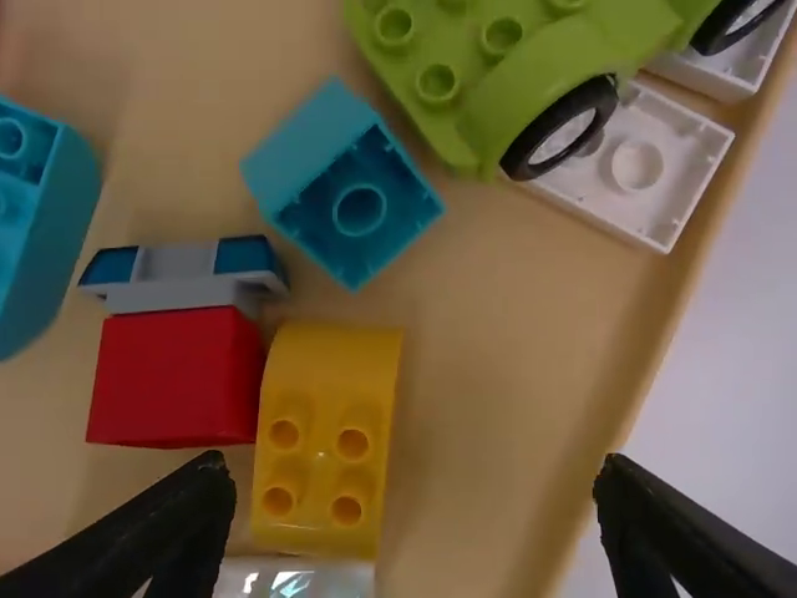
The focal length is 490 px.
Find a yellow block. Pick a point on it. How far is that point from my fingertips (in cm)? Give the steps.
Where the fingertips would meet: pixel (411, 480), depth ≈ 9.5 cm
Yellow block: pixel (326, 462), depth ≈ 11.5 cm
Forward = object depth - fingertip depth = 11.5 - 9.5 = 2.0 cm
Right of the fingertips ≈ -2.0 cm
Down from the fingertips ≈ 0.3 cm
Straight-line distance = sqrt(forward^2 + right^2 + down^2) = sqrt(2.0^2 + (-2.0)^2 + 0.3^2) = 2.8 cm
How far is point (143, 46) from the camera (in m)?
0.13
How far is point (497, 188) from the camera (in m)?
0.13
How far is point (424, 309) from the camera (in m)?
0.13
